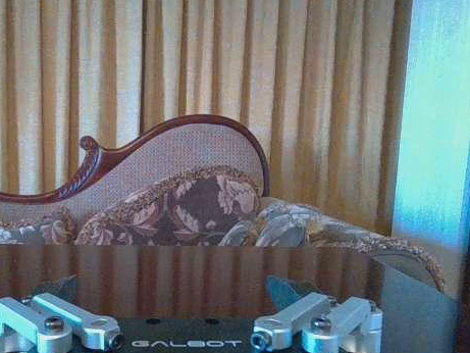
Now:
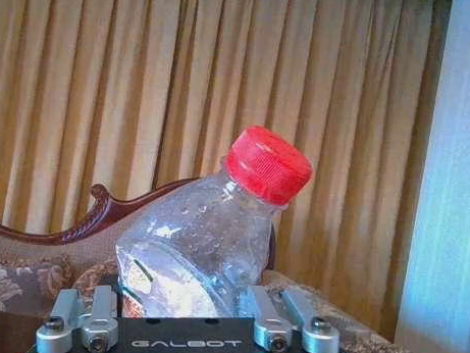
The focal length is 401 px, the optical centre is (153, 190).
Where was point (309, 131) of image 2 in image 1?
[288, 56]
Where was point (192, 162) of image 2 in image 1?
[176, 102]
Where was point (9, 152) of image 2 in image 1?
out of view
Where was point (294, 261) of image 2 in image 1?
[288, 185]
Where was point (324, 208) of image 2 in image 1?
[311, 133]
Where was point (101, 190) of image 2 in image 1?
[90, 141]
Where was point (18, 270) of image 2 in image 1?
[22, 230]
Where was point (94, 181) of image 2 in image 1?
[81, 134]
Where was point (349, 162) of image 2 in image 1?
[331, 83]
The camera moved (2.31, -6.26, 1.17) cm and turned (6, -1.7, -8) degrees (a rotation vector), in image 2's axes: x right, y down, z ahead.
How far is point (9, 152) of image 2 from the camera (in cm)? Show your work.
Match in image 1: out of view, so can't triangulate
Depth by eye ≈ 227.0 cm
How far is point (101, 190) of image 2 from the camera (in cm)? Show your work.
Match in image 1: (90, 141)
Lens distortion: small
Corrected for the turn = (90, 141) rotated by (-6, 1.7, 8) degrees = (107, 176)
Parallax in y = 176 - 190 = -14 px
Pixels from centre = 176 - 190 = -14 px
Depth = (focal length * move down - pixels from centre * move ahead) / parallax = (401 * (-6.26) - (-14) * 1.17) / (-14) = (-2510.26 - (-16.38)) / (-14) = -2493.88 / (-14) = 178.1 cm
